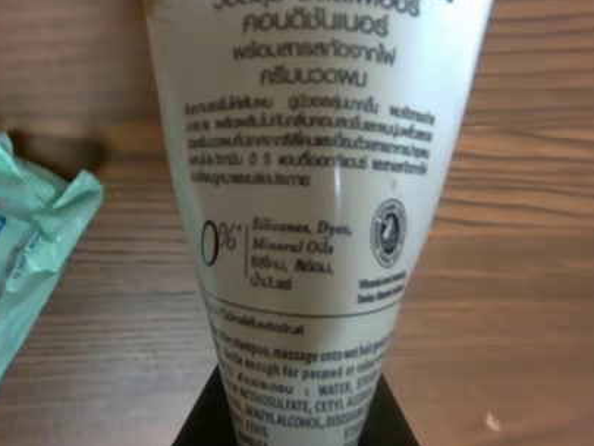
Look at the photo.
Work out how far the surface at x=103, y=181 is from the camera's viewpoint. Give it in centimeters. 18.8
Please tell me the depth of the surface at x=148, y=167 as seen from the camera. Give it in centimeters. 19.0
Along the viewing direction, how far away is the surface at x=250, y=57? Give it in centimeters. 5.6
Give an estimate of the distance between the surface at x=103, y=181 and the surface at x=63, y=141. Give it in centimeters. 2.1
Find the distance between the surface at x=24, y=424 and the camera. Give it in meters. 0.211
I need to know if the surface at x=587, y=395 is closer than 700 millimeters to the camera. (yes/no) yes
